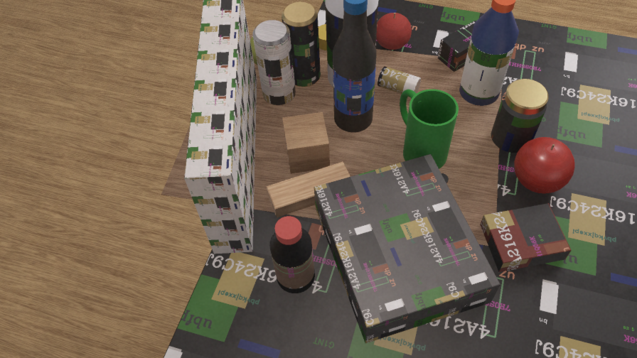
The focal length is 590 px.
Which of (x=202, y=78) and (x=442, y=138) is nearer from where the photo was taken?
(x=202, y=78)

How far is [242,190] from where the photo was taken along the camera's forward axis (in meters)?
0.729

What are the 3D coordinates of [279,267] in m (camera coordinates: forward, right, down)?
(0.710, -0.046, 0.106)

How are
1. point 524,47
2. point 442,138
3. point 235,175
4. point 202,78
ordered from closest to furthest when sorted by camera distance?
point 235,175 < point 202,78 < point 442,138 < point 524,47

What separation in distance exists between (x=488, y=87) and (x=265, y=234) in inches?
15.72

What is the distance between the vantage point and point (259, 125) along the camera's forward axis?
0.923 metres

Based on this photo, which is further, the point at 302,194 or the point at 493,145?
the point at 493,145

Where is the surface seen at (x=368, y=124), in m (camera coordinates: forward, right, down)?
(0.909, 0.077, -0.083)

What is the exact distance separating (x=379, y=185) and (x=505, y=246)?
17.8cm

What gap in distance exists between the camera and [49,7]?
2.159 meters

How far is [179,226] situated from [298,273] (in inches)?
38.03

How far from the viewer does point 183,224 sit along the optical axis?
1.621 meters

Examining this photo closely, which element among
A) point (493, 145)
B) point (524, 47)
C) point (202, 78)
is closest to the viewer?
point (202, 78)

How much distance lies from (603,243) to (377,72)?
1.407 ft

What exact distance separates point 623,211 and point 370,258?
368 millimetres

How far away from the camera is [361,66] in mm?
795

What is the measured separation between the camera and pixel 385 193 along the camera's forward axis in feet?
2.549

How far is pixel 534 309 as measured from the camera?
0.740m

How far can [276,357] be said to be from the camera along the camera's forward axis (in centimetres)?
71.7

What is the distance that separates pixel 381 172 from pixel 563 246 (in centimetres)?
24.9

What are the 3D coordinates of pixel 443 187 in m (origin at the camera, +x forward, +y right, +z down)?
(0.779, 0.163, 0.011)

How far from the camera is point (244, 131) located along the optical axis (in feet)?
2.556
